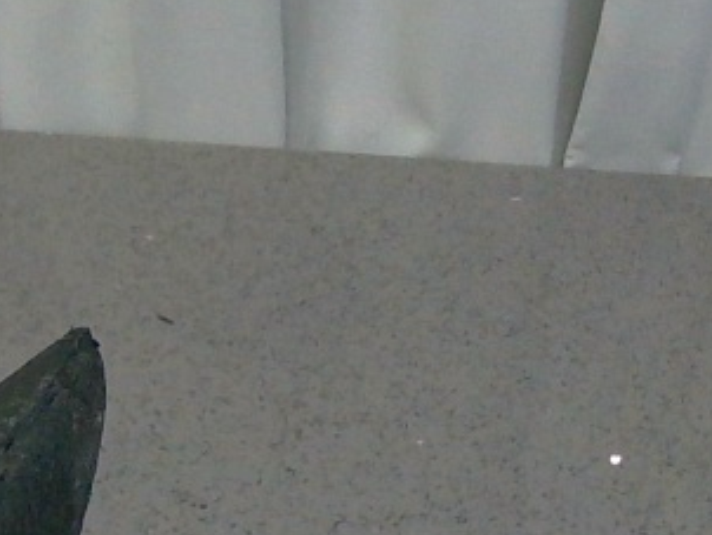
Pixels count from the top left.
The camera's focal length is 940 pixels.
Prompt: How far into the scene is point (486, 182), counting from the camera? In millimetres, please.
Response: Roughly 635 mm

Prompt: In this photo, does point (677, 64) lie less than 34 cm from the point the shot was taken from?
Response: No

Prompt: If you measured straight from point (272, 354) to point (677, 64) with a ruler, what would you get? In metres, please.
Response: Roughly 0.325 m

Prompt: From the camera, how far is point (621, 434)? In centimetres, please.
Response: Roughly 46.4 cm

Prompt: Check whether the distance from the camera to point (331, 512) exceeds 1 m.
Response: No

